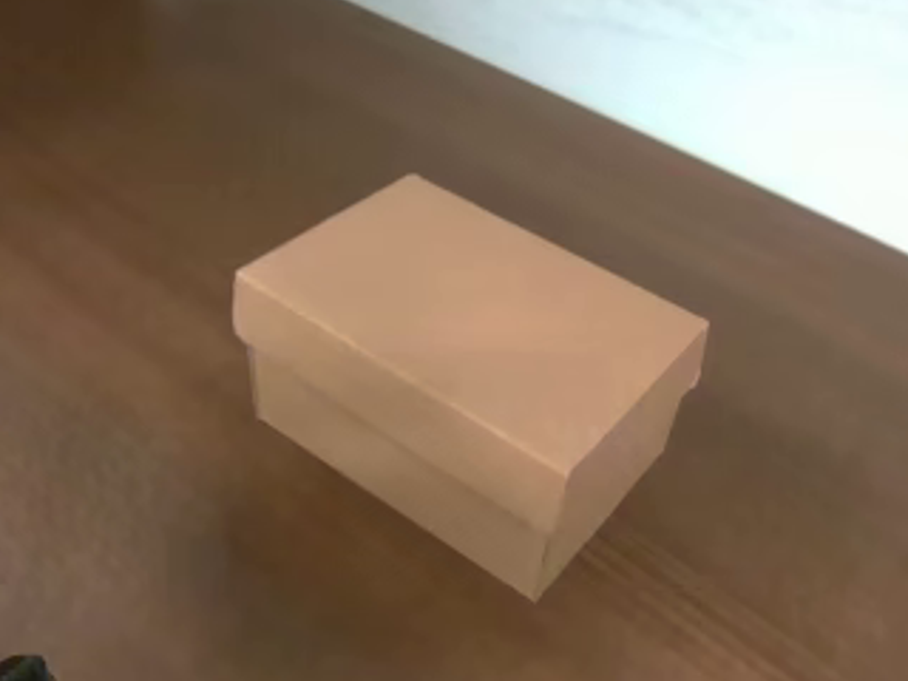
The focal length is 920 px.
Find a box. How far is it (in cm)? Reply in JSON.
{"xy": [472, 367], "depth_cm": 42.2}
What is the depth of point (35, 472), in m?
0.48
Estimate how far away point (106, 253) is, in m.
0.61
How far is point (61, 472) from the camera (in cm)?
47.9
